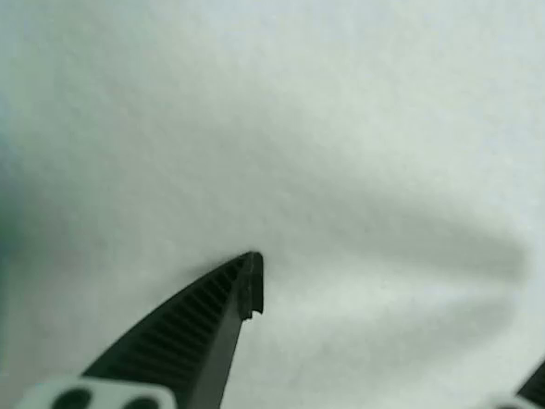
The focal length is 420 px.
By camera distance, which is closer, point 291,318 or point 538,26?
point 538,26

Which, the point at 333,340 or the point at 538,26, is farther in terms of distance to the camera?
the point at 333,340

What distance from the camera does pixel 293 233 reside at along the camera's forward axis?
0.124 meters

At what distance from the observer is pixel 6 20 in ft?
0.365

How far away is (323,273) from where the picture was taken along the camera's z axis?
0.127m

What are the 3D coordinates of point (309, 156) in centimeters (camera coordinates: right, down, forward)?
(1.0, -1.3, 11.8)

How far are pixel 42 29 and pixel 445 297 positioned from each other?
0.447 feet

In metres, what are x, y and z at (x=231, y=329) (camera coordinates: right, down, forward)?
(-0.011, 0.032, 0.108)

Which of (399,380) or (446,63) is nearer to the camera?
(446,63)

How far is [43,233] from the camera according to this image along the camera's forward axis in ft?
0.423

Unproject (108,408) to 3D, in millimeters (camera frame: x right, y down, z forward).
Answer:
(-27, 34, 71)

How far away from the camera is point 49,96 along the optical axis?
0.117 meters

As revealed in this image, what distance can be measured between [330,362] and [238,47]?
100mm

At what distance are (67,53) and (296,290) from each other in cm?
9.3

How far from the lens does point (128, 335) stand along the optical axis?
0.094 metres

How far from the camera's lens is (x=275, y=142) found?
0.384ft

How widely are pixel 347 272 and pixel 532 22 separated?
3.27 inches

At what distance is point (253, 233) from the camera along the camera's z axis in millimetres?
125

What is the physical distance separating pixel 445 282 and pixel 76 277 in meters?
0.114

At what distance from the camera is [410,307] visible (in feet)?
0.420

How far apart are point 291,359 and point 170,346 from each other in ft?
0.183
